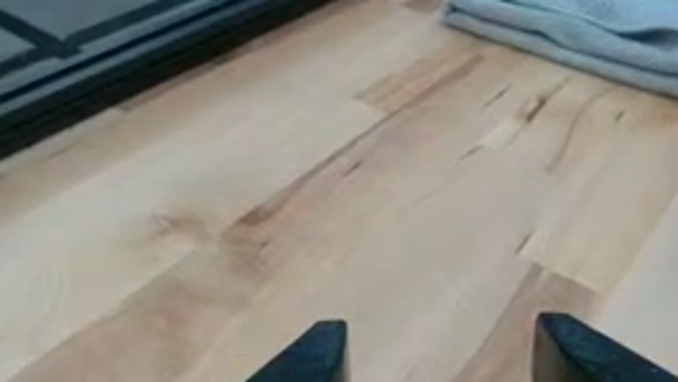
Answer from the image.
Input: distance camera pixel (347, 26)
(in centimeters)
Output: Approx. 47.4 centimeters.
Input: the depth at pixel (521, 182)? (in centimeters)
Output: Approx. 36.3 centimeters.
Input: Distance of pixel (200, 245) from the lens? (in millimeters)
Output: Approx. 307 millimeters.
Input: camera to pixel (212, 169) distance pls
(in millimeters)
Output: Approx. 347 millimeters.
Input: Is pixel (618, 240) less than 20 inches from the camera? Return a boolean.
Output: True
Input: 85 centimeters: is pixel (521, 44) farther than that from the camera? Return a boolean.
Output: False
